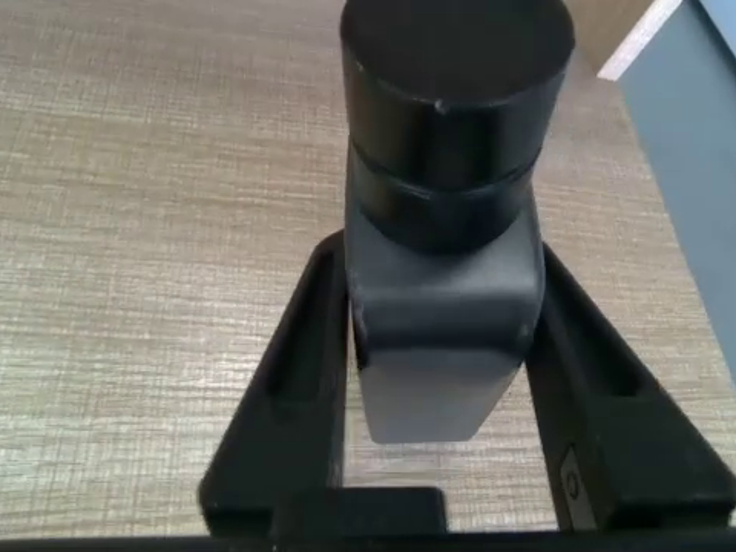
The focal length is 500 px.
What depth does the camera see point 17,115 at, in cm?
=> ~19.6 centimeters
how far point 55,439 from point 364,284
In cm, please.
=> ~12.1 centimeters
Tell me the distance between point 719,293 and point 184,446. In cm, please.
=> ~141.7 centimeters
Estimate depth: point 719,293. In cm, please.
=> ~121.8 centimeters
In this picture, how far from the camera is point 425,272, in cm?
=> ~8.4 centimeters
Checking: how far is point 17,115 from point 425,272, in cm?
=> ~19.3 centimeters
